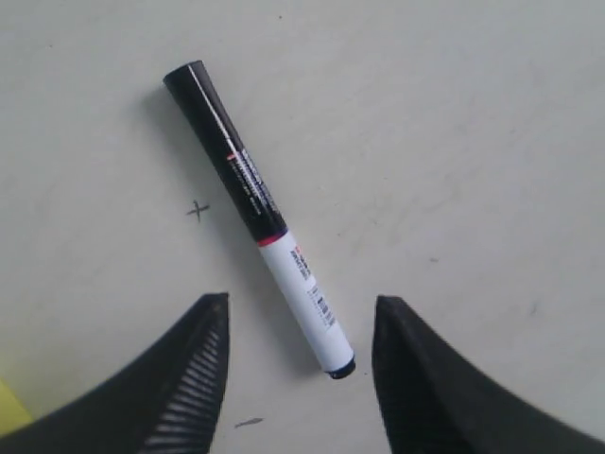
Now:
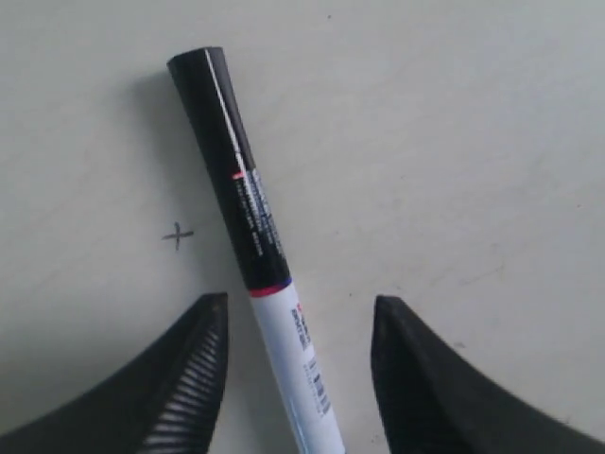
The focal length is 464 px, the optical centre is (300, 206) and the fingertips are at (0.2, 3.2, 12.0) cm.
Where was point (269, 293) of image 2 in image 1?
[272, 242]
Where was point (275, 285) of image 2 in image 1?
[275, 234]
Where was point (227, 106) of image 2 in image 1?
[213, 104]
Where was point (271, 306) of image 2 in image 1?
[275, 251]
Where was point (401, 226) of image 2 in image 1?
[370, 173]
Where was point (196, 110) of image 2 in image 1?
[190, 112]
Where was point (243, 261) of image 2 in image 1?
[248, 221]
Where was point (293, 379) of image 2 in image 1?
[299, 304]
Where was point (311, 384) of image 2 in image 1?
[316, 305]
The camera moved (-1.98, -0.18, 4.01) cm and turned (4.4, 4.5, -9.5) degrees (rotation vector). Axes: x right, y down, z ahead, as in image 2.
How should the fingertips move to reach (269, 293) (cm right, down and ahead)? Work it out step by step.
Same point in image 1: (272, 242)
Lens distortion: small
Corrected for the turn = (272, 242) rotated by (-4.4, -4.5, 9.5) degrees = (226, 270)
Disparity in x = 226 - 269 = -43 px
Pixels from centre = 226 - 300 = -74 px
Depth = (focal length * move right - pixels from centre * move ahead) / disparity = (464 * (-1.98) - (-74) * 4.01) / (-43) = (-918.72 - (-296.74)) / (-43) = -621.98 / (-43) = 14.5 cm
Right of the camera = (x - centre x) * depth / focal length = (269 - 300) * 14.5 / 464 = -1.0 cm
Down from the camera = (y - centre y) * depth / focal length = (293 - 206) * 14.5 / 464 = 2.7 cm
From the fingertips = (right, down, depth) - fingertips = (-1.0, 2.7, 14.5) - (0.2, 3.2, 12.0) = (-1.2, -0.5, 2.5) cm
Would closing now pinch that exact spot? no
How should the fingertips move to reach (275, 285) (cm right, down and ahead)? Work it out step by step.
Same point in image 1: (275, 234)
Lens distortion: small
Corrected for the turn = (275, 234) rotated by (-4.4, -4.5, 9.5) degrees = (231, 263)
Disparity in x = 231 - 275 = -44 px
Pixels from centre = 231 - 300 = -69 px
Depth = (focal length * move right - pixels from centre * move ahead) / disparity = (464 * (-1.98) - (-69) * 4.01) / (-44) = (-918.72 - (-276.69)) / (-44) = -642.03 / (-44) = 14.6 cm
Right of the camera = (x - centre x) * depth / focal length = (275 - 300) * 14.6 / 464 = -0.8 cm
Down from the camera = (y - centre y) * depth / focal length = (285 - 206) * 14.6 / 464 = 2.5 cm
From the fingertips = (right, down, depth) - fingertips = (-0.8, 2.5, 14.6) - (0.2, 3.2, 12.0) = (-1.0, -0.7, 2.6) cm
Would closing now pinch that exact spot? no
